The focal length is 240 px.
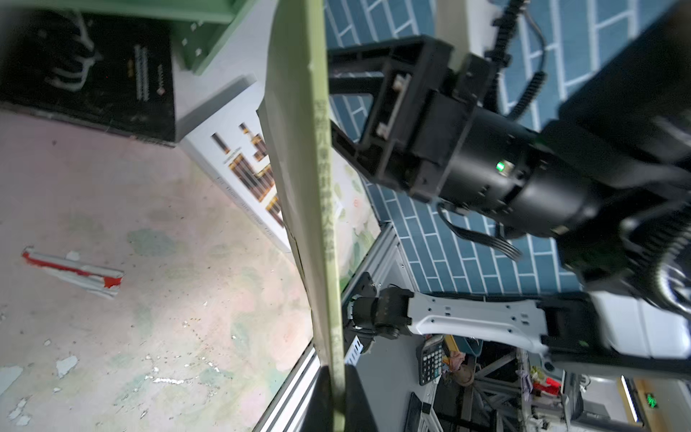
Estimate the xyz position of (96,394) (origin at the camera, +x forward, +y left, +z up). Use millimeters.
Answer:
(238, 238, -145)

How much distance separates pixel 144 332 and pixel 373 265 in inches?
19.32

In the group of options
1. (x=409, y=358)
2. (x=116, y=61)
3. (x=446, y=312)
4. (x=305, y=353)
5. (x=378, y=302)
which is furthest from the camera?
(x=409, y=358)

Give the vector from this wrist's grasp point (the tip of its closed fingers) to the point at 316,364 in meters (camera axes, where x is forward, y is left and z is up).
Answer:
(0.367, 0.036, -0.178)

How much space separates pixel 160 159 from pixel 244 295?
0.666 ft

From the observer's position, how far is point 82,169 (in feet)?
0.818

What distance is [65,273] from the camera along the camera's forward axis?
0.761 ft

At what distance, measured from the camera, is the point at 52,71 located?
232 millimetres

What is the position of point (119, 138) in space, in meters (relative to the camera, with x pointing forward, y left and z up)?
(0.275, 0.246, 0.105)

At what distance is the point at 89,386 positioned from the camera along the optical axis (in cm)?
23.5

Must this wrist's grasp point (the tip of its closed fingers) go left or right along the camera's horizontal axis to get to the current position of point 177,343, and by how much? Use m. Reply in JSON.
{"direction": "left", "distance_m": 0.193}

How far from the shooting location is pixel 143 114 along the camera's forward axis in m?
0.283

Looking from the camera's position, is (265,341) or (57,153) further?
(265,341)

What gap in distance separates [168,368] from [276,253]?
20.2cm

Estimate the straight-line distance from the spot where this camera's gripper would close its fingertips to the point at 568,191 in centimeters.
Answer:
14.7

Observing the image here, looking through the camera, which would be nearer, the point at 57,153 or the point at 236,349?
the point at 57,153

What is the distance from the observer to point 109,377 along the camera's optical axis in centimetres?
24.6

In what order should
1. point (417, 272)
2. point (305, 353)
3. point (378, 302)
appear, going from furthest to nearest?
point (417, 272) → point (378, 302) → point (305, 353)

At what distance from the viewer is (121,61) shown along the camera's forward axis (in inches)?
10.76

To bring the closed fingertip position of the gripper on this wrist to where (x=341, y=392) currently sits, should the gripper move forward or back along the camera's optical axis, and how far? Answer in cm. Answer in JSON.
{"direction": "back", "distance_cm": 1.7}

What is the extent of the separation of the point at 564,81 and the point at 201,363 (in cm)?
71.9

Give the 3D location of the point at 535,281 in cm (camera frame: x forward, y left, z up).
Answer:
(64.5, -53.4, -11.3)

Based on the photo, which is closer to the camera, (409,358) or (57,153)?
(57,153)

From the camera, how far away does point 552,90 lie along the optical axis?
0.441m

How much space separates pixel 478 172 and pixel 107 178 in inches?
13.91

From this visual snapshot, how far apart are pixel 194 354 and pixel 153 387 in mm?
48

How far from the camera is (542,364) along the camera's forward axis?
1.079 ft
